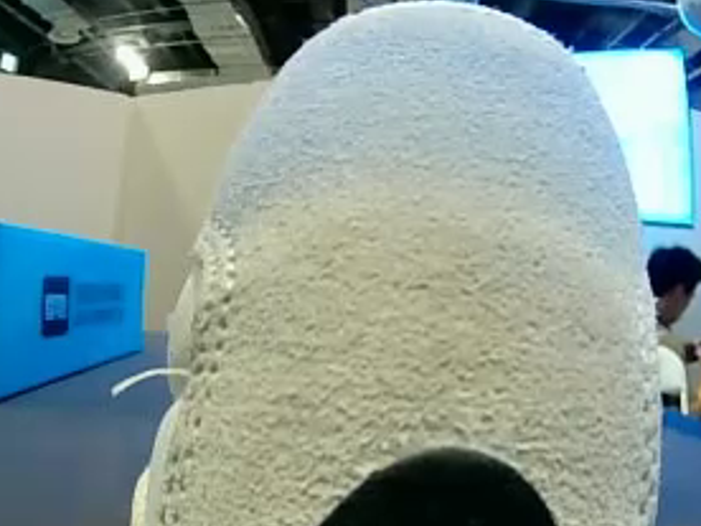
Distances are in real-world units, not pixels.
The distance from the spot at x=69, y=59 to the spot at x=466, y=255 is 6278 mm.
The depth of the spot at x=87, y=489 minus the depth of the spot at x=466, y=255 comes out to 151 mm.
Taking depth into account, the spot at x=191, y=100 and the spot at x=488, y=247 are 2876 mm apart.
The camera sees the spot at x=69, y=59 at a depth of 5033 mm.
